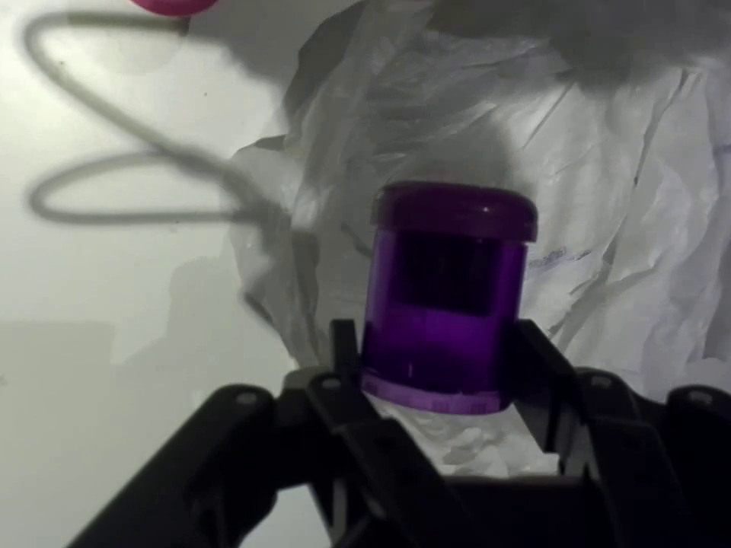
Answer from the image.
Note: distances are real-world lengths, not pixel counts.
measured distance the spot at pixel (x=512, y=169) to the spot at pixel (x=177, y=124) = 19.4 cm.
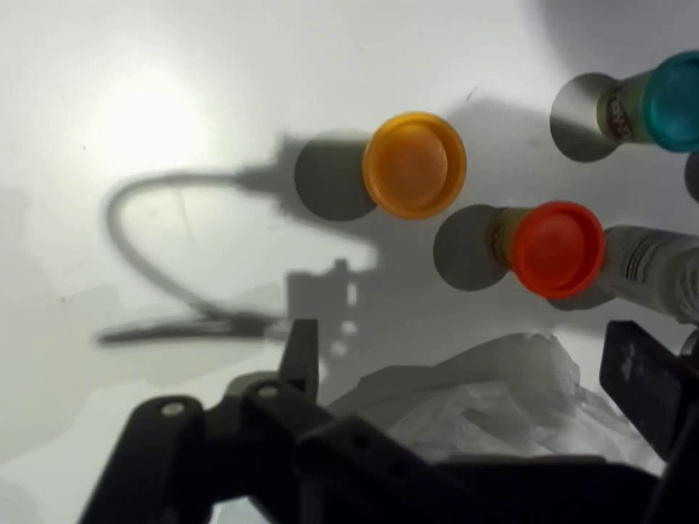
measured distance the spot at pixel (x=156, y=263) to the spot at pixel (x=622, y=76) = 29.8 cm.
